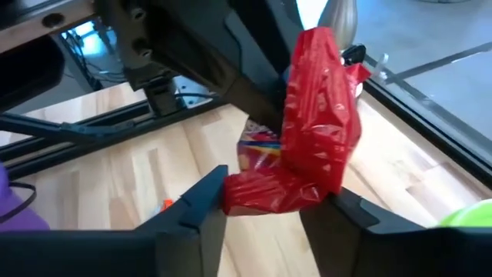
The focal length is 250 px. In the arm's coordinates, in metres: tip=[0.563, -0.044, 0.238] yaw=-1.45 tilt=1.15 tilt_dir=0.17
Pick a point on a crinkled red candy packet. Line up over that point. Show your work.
Crinkled red candy packet: at (293, 168)
Where the gripper would land: (269, 179)
Offset right in the image ≈ 0.007 m
Offset up in the image ≈ -0.016 m, ignoring height (the point only appears above the landing spot because of the viewpoint)
Image right, in the arm's axes = (cos(yaw), sin(yaw)) = (cos(-1.45), sin(-1.45)) = (0.121, -0.993)
Image up, in the arm's axes = (-sin(yaw), cos(yaw)) = (0.993, 0.121)
Move = offset right · image right + offset up · image up = 0.007 · (0.121, -0.993) + (-0.016) · (0.993, 0.121) = (-0.015, -0.009) m
Target = tip + move = (0.563, -0.044) + (-0.015, -0.009) = (0.548, -0.053) m
Length of the move = √((-0.015)² + (-0.009)²) = 0.017 m
Lined up before moving (within 0.02 m)? 0.017 < 0.02, so yes
